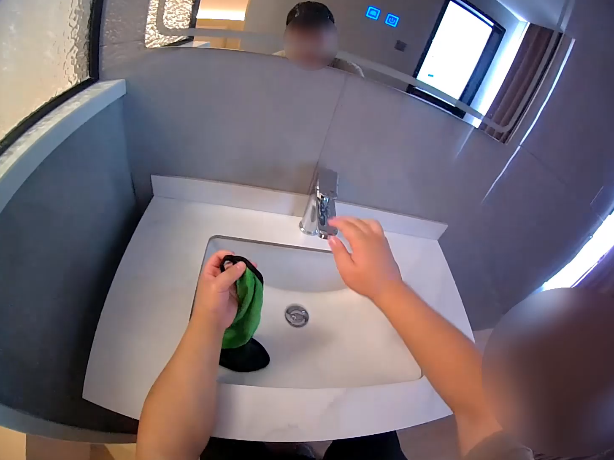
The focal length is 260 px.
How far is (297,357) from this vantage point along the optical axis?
1.552 ft

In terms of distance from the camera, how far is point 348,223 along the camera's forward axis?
1.258 ft

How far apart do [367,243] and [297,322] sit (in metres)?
0.327

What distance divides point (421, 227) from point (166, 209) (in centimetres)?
67.6

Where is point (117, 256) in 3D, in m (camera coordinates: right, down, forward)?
(-0.385, 0.052, 0.422)

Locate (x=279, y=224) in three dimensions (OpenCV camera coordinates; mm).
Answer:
(-63, -14, 608)

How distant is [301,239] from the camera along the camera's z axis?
61.9 cm

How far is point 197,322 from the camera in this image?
0.333 m

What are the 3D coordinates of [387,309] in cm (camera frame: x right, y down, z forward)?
(10.9, 10.9, 33.0)

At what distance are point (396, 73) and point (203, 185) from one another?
0.468 meters

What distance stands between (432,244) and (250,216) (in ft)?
1.639

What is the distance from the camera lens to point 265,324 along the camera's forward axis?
0.577 m

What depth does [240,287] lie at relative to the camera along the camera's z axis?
0.404m

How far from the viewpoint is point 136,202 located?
1.643 ft

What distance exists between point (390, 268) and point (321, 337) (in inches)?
10.34

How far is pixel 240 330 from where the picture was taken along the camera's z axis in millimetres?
424

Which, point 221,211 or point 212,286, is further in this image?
point 221,211

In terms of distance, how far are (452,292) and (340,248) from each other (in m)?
0.391

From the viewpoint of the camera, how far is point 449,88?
1849mm
